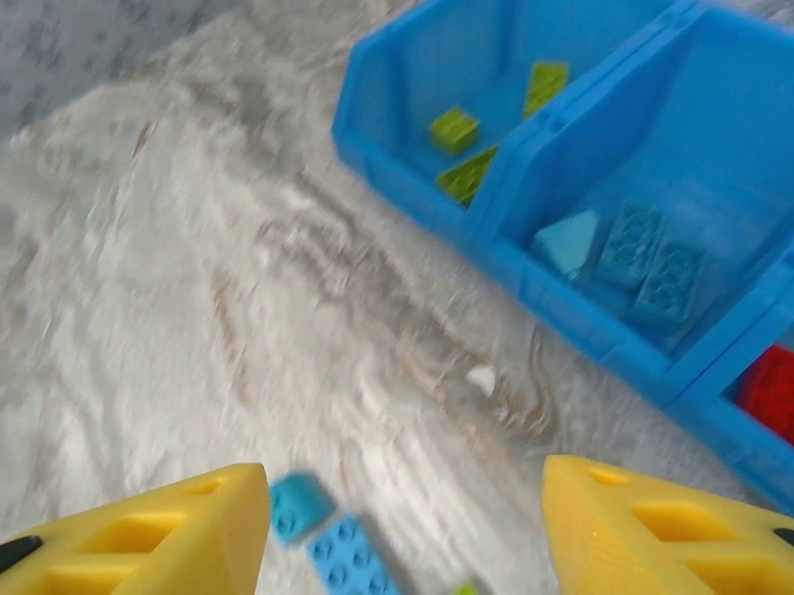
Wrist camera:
On screen, must the small blue lego at (633, 241) move down or up to reach the small blue brick at (302, 505)?
=> Down
With respect to the light blue lego at (563, 244), does the small blue brick at (302, 505) appear down or up in the frame?
=> Down
which way does the light blue lego at (563, 244) need to move to get to the small blue brick at (302, 505)? left or right?
=> Left
Which way do you shift the gripper sideways to widen the gap between it and the small blue lego at (633, 241)?
=> Left
